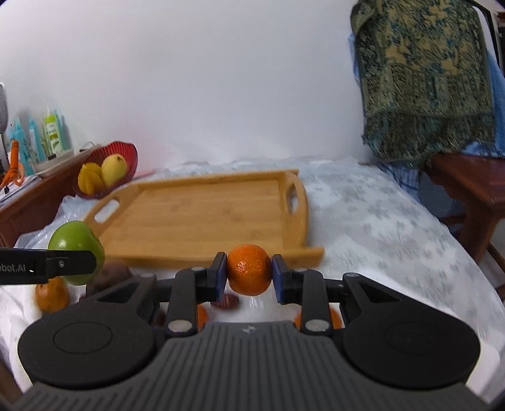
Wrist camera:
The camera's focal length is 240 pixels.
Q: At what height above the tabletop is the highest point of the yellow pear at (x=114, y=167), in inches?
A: 2.3
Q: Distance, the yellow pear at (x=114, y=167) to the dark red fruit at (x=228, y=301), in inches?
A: 18.7
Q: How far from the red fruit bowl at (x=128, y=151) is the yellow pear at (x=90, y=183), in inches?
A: 6.5
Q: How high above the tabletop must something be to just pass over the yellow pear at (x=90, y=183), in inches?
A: 1.9
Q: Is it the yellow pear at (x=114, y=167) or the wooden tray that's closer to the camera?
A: wooden tray
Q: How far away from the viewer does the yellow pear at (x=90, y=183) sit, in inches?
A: 19.3
